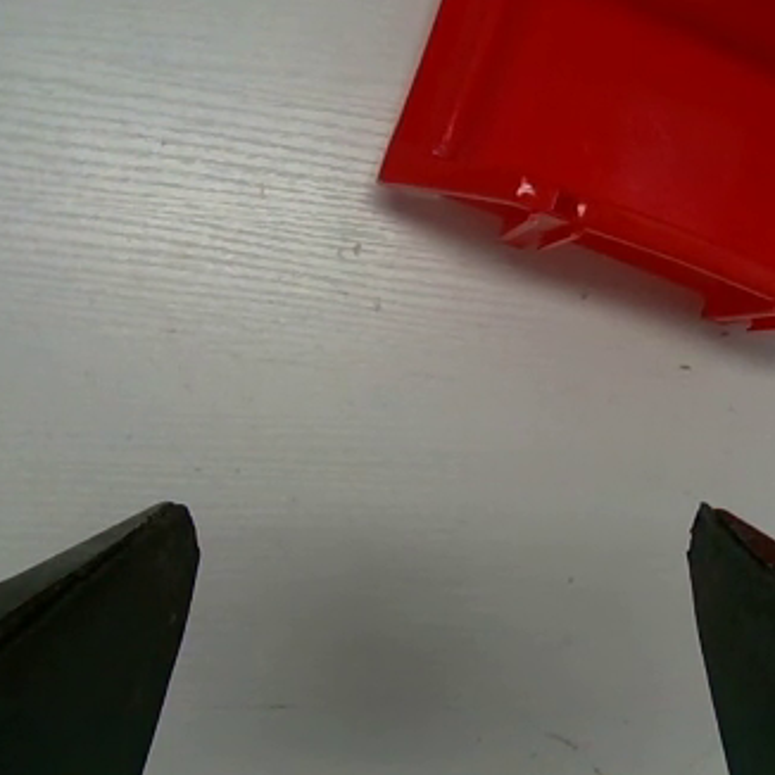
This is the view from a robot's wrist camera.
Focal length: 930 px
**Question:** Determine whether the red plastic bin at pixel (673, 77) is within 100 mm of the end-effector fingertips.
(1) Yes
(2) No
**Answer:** (2)

